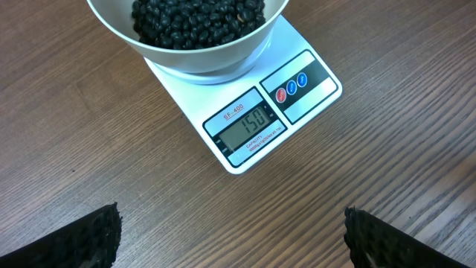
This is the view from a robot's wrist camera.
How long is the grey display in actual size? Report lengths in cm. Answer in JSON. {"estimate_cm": 5.0}
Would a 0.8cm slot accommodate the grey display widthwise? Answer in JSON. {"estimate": false}
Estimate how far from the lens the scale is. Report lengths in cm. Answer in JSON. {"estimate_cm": 24.3}
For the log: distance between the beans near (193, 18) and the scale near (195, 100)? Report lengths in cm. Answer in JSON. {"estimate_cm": 7.5}
